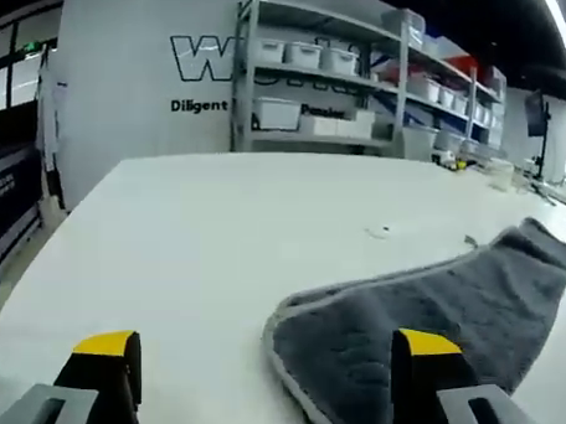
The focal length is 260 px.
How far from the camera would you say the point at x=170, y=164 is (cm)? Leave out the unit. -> 67.0
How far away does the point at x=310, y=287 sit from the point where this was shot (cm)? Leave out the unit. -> 24.1
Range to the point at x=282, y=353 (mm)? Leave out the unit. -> 149
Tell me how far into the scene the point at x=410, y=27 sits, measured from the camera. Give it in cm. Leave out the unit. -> 209.3
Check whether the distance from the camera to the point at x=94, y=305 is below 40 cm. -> Yes
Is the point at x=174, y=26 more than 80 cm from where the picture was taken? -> Yes
